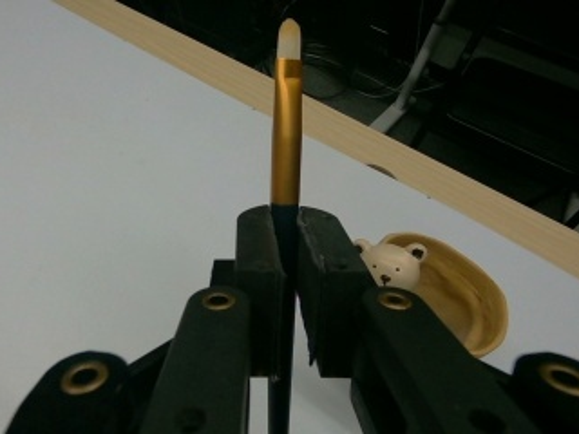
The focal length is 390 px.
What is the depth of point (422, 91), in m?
1.748
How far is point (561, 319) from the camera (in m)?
0.304
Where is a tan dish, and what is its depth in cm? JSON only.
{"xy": [460, 293], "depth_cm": 23.2}
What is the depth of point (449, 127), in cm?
99.3
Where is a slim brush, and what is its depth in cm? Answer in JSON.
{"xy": [286, 118], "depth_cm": 8.5}
